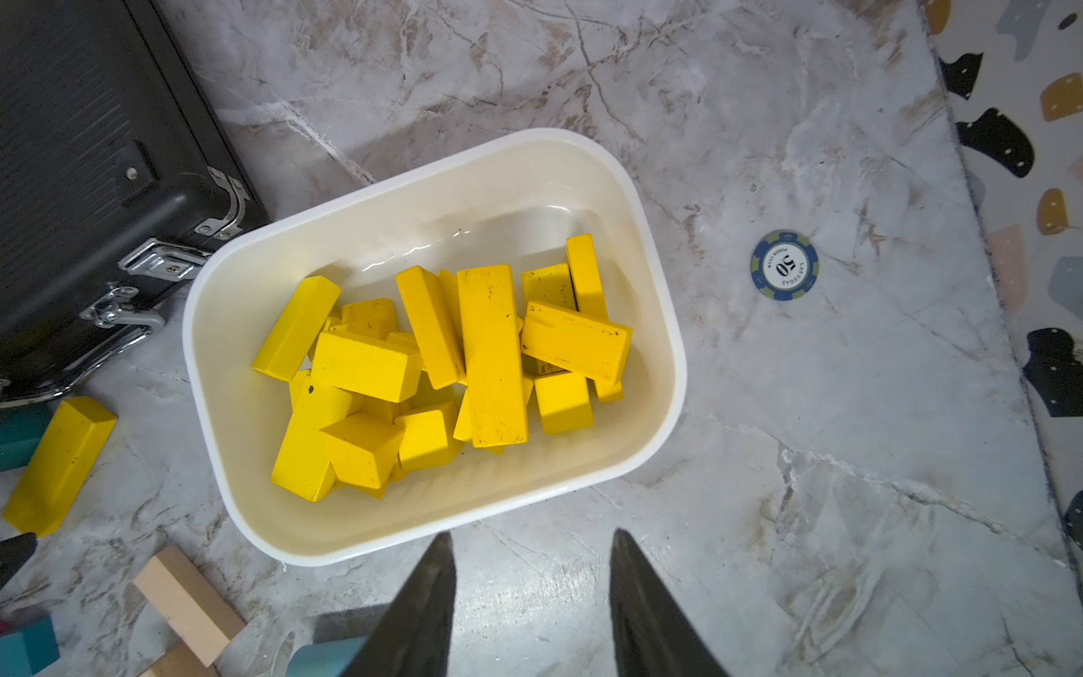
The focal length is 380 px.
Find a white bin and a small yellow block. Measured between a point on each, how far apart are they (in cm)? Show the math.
White bin: pixel (494, 205), depth ≈ 23.7 cm
Small yellow block: pixel (299, 325), depth ≈ 22.2 cm
Offset across the image ≈ 13.3 cm
Depth offset = 23.7 − 22.2 = 1.5 cm
Total distance = √(offset across the image² + depth offset²) = √(13.3² + 1.5²) = 13.4 cm
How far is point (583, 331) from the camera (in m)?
0.20
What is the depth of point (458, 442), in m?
0.23
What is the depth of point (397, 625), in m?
0.07
